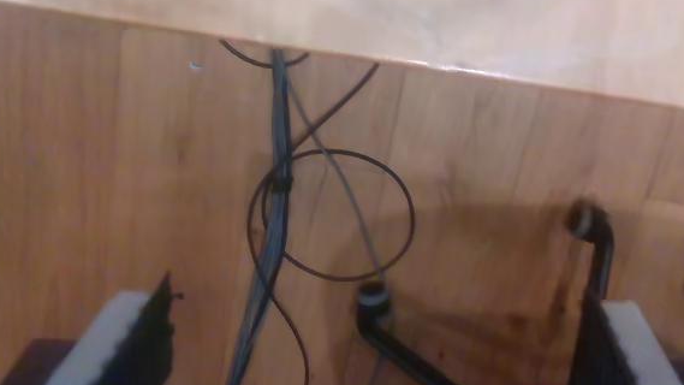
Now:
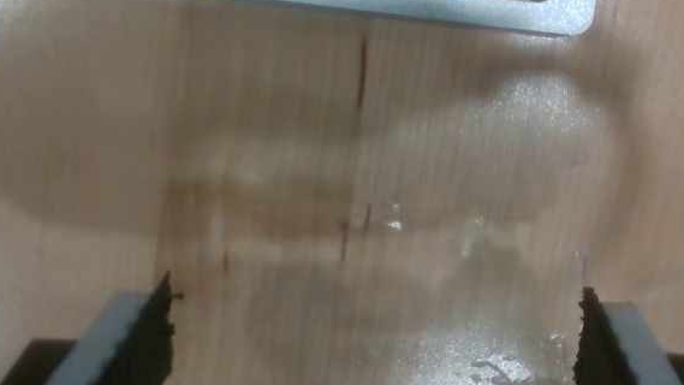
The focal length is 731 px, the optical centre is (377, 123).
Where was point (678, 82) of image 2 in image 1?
out of view
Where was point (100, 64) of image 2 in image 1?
out of view
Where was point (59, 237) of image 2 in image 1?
out of view
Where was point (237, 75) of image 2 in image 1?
out of view
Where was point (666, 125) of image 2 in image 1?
out of view
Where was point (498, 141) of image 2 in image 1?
out of view
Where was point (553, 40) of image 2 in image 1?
out of view
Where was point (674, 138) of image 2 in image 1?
out of view
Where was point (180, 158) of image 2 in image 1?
out of view
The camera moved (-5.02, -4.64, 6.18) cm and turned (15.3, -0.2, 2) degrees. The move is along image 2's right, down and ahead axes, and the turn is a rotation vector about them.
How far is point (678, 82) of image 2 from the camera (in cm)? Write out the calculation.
Match in image 1: out of view, so can't triangulate
Depth by eye: about 17.1 cm
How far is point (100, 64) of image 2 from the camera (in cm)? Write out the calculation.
Match in image 1: out of view, so can't triangulate
Depth by eye: about 16.3 cm
